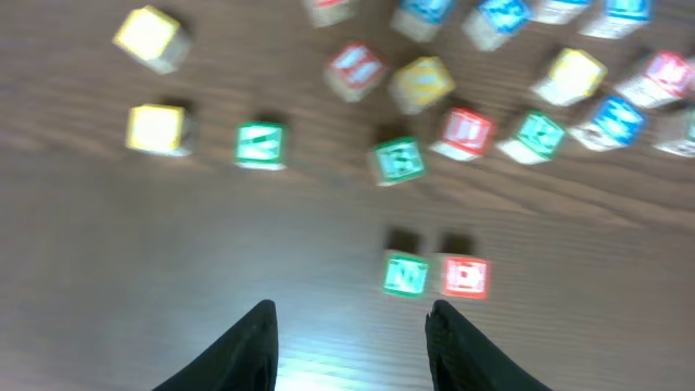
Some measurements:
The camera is 29.1 cm above the table.
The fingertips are 19.5 cm off the table.
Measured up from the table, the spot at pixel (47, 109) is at 0.0 cm.
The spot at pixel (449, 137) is 3.0 cm above the table.
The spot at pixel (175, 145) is 2.8 cm above the table.
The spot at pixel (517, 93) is 0.0 cm above the table.
